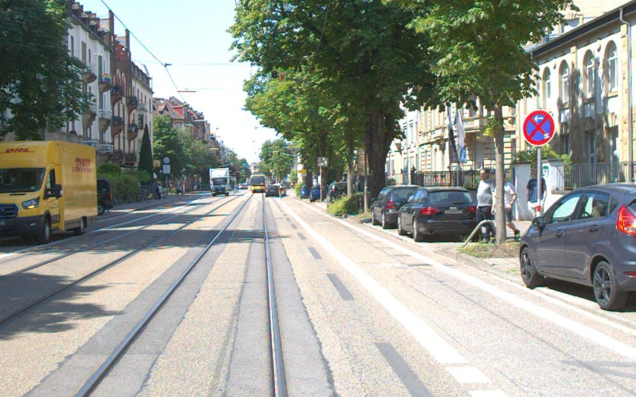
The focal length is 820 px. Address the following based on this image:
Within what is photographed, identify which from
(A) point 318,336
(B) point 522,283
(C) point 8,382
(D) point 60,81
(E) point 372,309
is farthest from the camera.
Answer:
(D) point 60,81

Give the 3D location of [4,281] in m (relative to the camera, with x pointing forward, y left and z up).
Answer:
(13.13, 5.06, -1.28)

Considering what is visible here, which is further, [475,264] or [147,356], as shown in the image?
[475,264]

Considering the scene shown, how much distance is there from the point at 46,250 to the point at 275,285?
31.6 feet

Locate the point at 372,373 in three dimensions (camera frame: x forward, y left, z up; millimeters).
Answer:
(6608, -431, -1328)

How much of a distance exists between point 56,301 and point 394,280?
5.17 meters

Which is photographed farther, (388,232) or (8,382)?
(388,232)

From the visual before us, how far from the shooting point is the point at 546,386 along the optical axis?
244 inches

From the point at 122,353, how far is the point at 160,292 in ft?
13.4

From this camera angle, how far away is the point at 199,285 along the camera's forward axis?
12.2m

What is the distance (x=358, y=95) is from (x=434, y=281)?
23715mm

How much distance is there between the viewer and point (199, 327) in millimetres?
8790

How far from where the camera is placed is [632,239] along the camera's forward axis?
975 cm

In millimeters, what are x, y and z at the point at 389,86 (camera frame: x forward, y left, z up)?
(30061, -2598, 3876)

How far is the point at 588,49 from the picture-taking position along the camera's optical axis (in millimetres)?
38326

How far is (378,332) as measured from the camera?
8.45 m

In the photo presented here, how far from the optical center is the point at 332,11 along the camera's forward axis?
33.6 meters

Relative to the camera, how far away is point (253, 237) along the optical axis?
2350 cm

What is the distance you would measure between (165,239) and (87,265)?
688 cm

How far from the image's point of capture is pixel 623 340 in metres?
8.31

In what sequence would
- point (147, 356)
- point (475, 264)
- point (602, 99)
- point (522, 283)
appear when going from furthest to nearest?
1. point (602, 99)
2. point (475, 264)
3. point (522, 283)
4. point (147, 356)

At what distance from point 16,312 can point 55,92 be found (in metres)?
26.1

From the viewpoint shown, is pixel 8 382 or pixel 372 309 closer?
pixel 8 382
